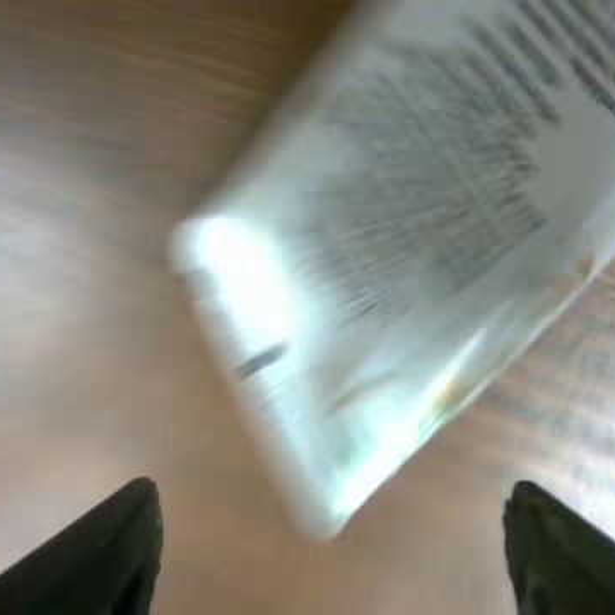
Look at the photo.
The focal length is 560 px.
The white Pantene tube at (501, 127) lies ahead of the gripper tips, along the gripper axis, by 3.6 cm.
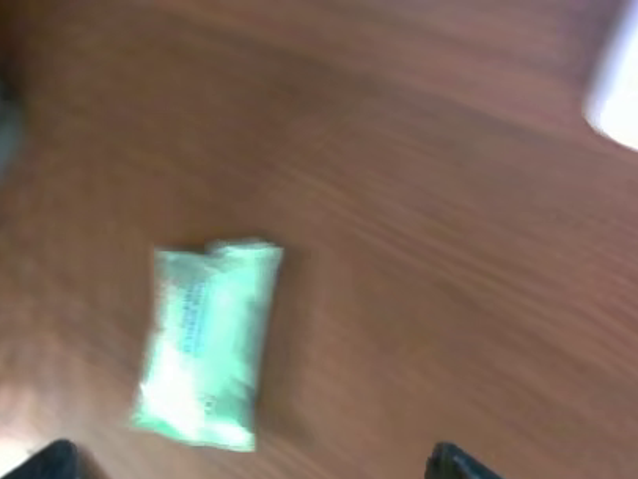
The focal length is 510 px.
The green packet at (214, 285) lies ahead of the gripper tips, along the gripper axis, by 21.7 cm.
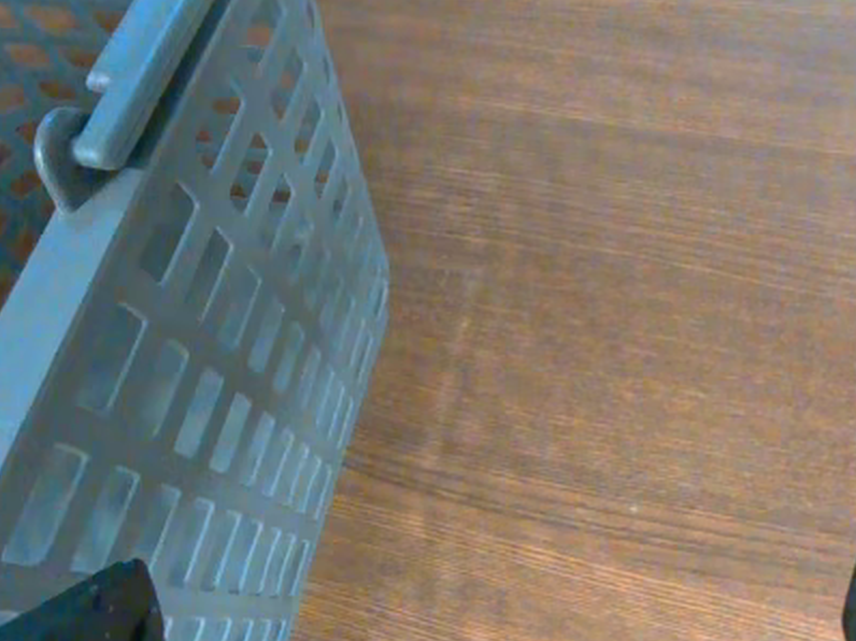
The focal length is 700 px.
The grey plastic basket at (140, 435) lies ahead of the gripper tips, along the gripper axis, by 8.7 cm.
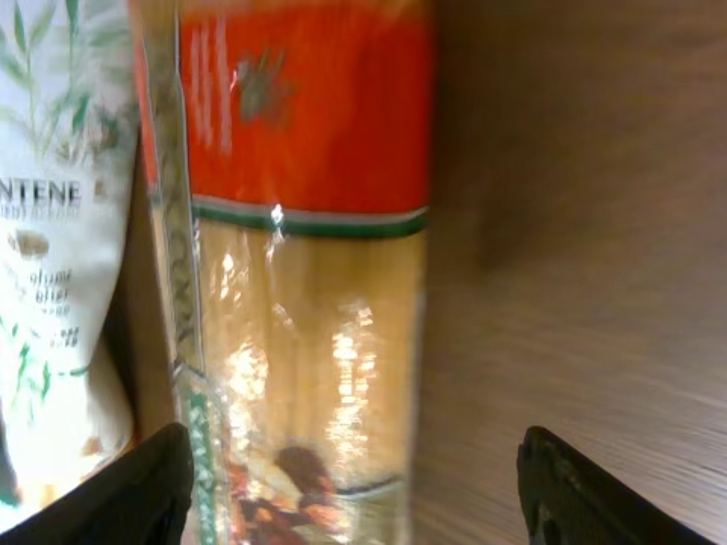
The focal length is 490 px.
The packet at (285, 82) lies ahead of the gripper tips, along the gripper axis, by 3.9 cm.
